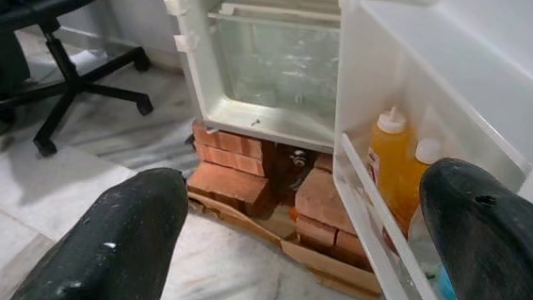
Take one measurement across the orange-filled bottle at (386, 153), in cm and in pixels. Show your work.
Actual size ≈ 5.5 cm
Opposite edges: (369, 149), (405, 159)
Apparent size = sqrt((405 - 369)^2 + (159 - 149)^2) = 37 px
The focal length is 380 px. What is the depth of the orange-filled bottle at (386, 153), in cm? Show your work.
Distance from the camera = focal length * actual size / apparent size = 380 * 5.5 / 37 = 56.5 cm
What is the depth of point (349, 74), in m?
0.532
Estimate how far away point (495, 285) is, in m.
0.070
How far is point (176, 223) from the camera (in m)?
0.093
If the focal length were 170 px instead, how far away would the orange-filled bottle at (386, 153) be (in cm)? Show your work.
Distance from the camera = focal length * actual size / apparent size = 170 * 5.5 / 37 = 25.3 cm
